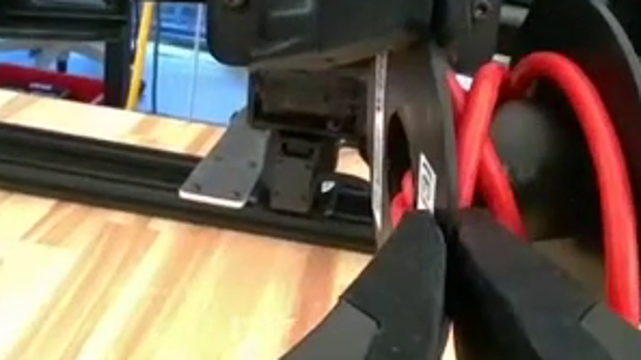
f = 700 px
Along the viewing direction, how far away is pixel (577, 264) (centimetres)? ~11.7 cm
Between pixel (577, 264) and the dark round disc located at (618, 139), how far is it (centimetres)? ~2.2 cm
Tell me how far into the scene the dark round disc located at (618, 139) sits, measured from the camera. (in centimetres) ~11.2 cm
what is distance between pixel (551, 339) and pixel (413, 42)
(in centimetres) ~6.0 cm
Along the viewing direction, how far away is pixel (551, 339) (centimetres)? ~6.4 cm
Could you check if pixel (108, 238) is closer to the camera than 30 cm? no
How far away does pixel (283, 136) sit from the point where this was shot (centimetres)? ~51.4 cm
